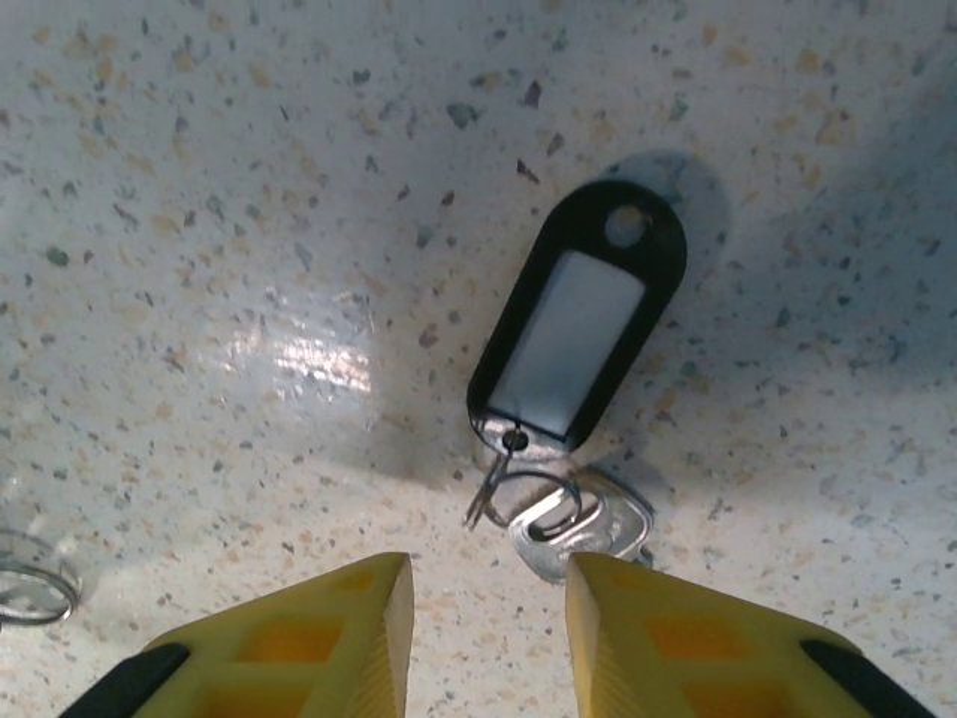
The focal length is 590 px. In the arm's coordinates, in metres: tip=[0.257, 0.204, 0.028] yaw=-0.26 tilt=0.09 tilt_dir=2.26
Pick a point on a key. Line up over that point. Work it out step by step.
Key: pixel (576, 524)
Where the gripper would land: (495, 510)
Error right in the image ≈ 0.015 m
Error up in the image ≈ -0.002 m
Image right, in the arm's axes = (cos(yaw), sin(yaw)) = (cos(-0.26), sin(-0.26)) = (0.966, -0.257)
Image up, in the arm's axes = (-sin(yaw), cos(yaw)) = (0.257, 0.966)
Move = error right × image right + error up × image up = 0.015 × (0.966, -0.257) + (-0.002) × (0.257, 0.966) = (0.014, -0.006) m
New position = tip + move = (0.257, 0.204) + (0.014, -0.006) = (0.271, 0.198) m
Length of the move = √(0.014² + (-0.006)²) = 0.015 m
Lined up to begin with (within 0.02 m)? 0.015 < 0.02, so yes
